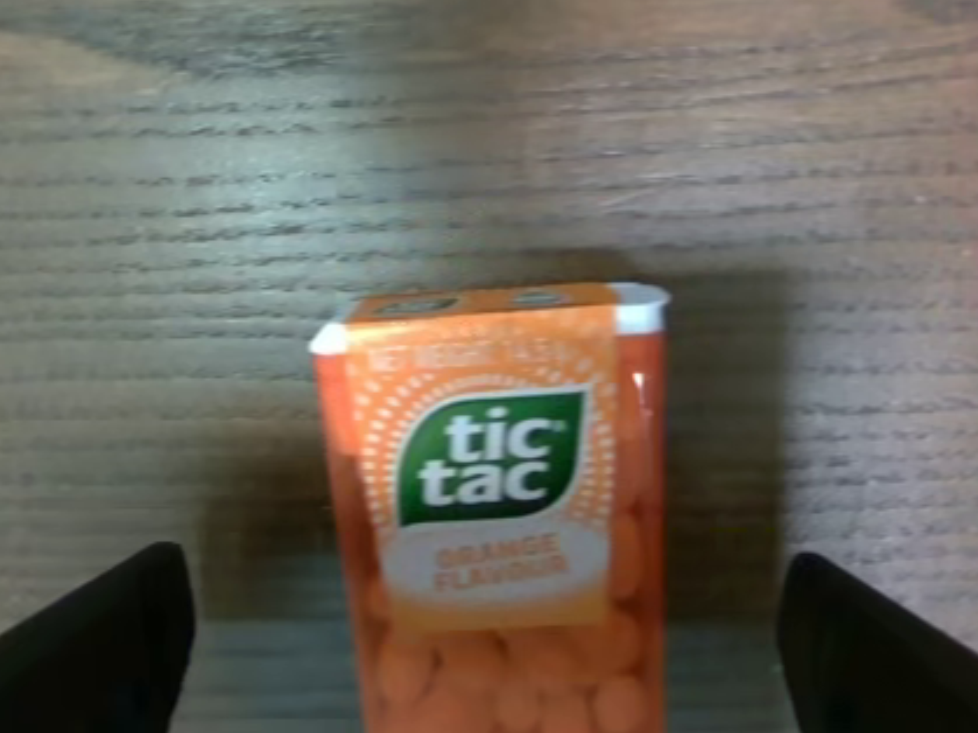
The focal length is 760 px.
**Question:** Is the small orange cardboard candy box at <489, 386> at a distance of less than 1.7cm from the tips of the gripper fingers?
[1] Yes [2] No
**Answer:** [2]

